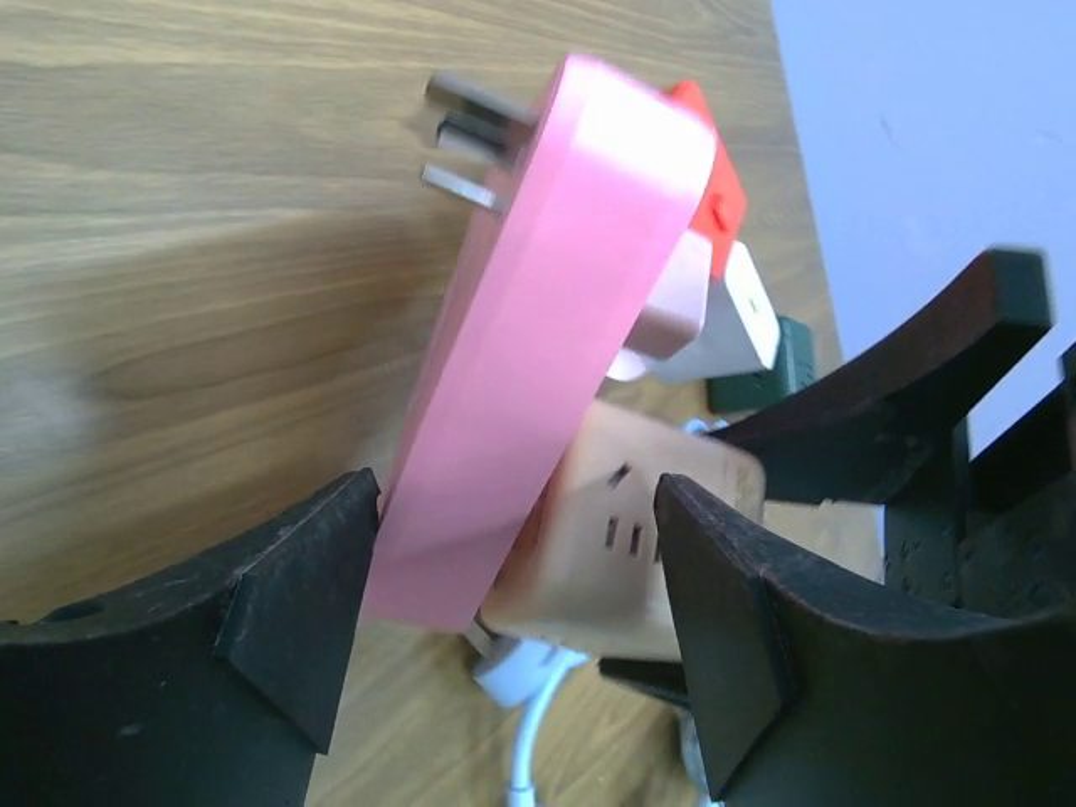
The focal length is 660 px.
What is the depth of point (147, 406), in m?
0.172
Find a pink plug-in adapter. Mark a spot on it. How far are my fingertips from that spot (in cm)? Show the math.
Where the fingertips would meet: pixel (516, 484), depth ≈ 14.9 cm
Pink plug-in adapter: pixel (589, 197), depth ≈ 11.2 cm
Ahead = object depth - fingertip depth = 11.2 - 14.9 = -3.7 cm
Right of the fingertips ≈ 1.4 cm
Down from the fingertips ≈ -5.3 cm
Distance = √(ahead² + right² + down²) = √((-3.7)² + 1.4² + (-5.3)²) = 6.6 cm
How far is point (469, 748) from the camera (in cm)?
24.5
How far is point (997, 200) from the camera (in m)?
0.621
